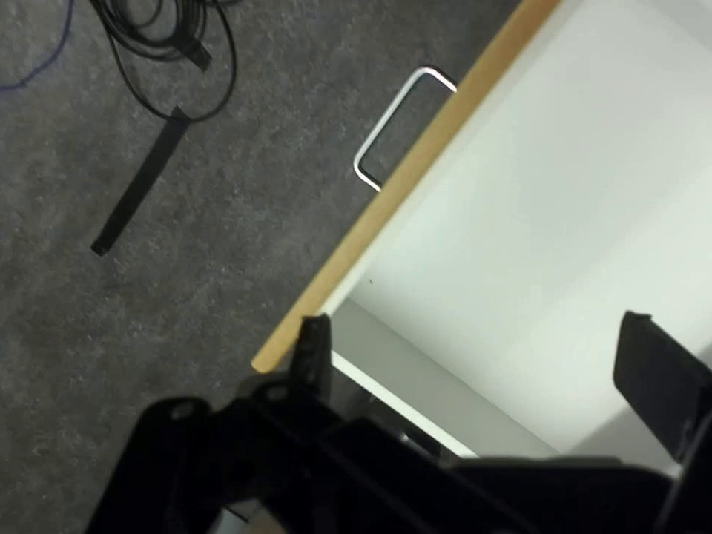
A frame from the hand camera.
<question>please estimate depth for the spot at [544, 410]
Use a full sentence.</question>
<answer>Along the camera's viewing axis, the spot at [544, 410] is 54 cm out.</answer>
<question>Is it more than 27 cm from the camera to the spot at [455, 109]? Write 1 for yes and 0 for no.</question>
<answer>1</answer>
<question>For this photo, is the spot at [77, 247] or the spot at [53, 503] closer to the camera? Use a full sentence.</question>
<answer>Out of the spot at [77, 247] and the spot at [53, 503], closest to the camera is the spot at [77, 247].</answer>
<question>How much distance lies between the spot at [455, 109] and the spot at [4, 438], point to point? Use a full sentence.</question>
<answer>The spot at [455, 109] and the spot at [4, 438] sit about 213 cm from each other.</answer>
